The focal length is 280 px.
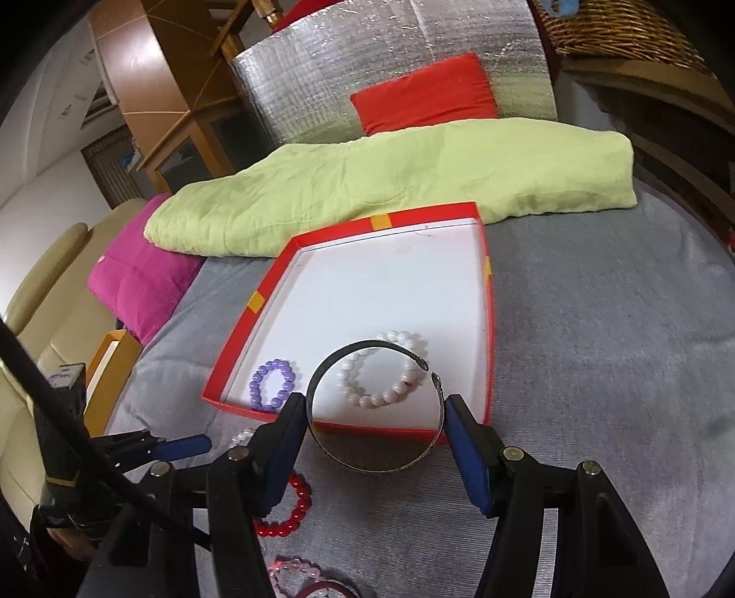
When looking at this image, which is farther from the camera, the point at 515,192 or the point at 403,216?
the point at 403,216

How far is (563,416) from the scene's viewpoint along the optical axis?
147 millimetres

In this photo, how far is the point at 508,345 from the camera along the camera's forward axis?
0.198m

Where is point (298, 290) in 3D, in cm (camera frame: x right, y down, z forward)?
(-9.2, -4.3, 34.3)

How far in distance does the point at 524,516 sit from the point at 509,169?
0.350m

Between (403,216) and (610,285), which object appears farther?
(403,216)

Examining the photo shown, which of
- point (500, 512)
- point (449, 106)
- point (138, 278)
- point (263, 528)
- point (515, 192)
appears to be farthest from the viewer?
point (449, 106)

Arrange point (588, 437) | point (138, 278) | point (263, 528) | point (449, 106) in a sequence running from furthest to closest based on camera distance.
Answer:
1. point (449, 106)
2. point (138, 278)
3. point (263, 528)
4. point (588, 437)

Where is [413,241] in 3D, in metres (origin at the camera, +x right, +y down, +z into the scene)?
(0.048, -0.097, 0.321)

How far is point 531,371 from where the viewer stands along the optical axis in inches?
6.99

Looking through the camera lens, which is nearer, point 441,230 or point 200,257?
point 441,230

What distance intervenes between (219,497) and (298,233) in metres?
0.386

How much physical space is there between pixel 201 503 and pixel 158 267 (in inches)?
24.29

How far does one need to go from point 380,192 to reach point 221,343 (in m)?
0.293

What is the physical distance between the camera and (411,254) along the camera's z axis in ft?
1.001

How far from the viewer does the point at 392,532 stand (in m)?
0.137

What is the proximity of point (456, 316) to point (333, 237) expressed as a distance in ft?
0.742

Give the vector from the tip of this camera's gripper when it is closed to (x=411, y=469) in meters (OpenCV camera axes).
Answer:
(0.024, 0.056, 0.034)

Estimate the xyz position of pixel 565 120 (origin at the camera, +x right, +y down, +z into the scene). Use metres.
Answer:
(0.587, -0.620, 0.536)

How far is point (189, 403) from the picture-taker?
0.285m

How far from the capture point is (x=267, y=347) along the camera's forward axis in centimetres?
29.4

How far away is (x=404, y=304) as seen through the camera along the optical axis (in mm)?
257

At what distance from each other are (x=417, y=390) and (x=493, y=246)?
0.615ft

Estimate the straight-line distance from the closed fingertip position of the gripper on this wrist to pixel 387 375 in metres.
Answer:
0.084

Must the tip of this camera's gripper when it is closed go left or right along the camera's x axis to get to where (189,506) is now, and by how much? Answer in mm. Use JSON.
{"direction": "left", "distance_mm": 55}

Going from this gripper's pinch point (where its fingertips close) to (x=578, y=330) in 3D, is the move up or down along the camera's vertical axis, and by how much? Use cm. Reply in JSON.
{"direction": "up", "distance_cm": 3.2}

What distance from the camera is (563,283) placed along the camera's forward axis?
217 mm
